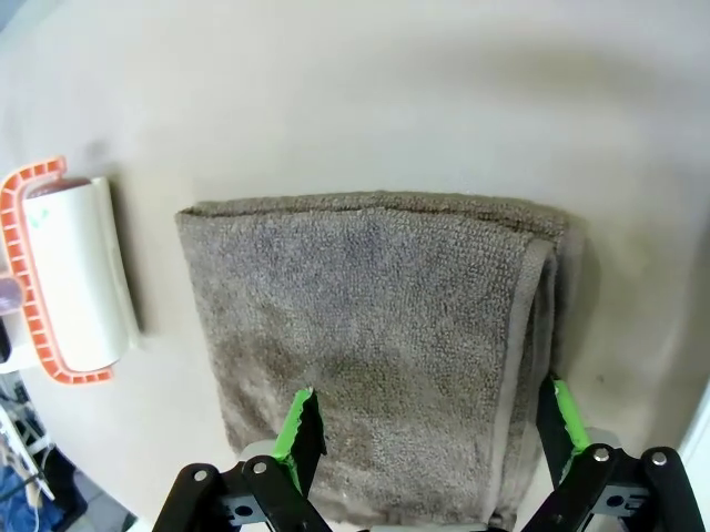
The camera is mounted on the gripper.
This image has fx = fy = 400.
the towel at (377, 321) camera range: 14.5 cm
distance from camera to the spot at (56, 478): 168.0 cm
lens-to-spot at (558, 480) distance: 9.6 cm
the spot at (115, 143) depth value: 19.7 cm
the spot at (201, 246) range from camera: 16.7 cm
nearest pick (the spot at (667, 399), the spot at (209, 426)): the spot at (667, 399)
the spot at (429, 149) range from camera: 12.8 cm
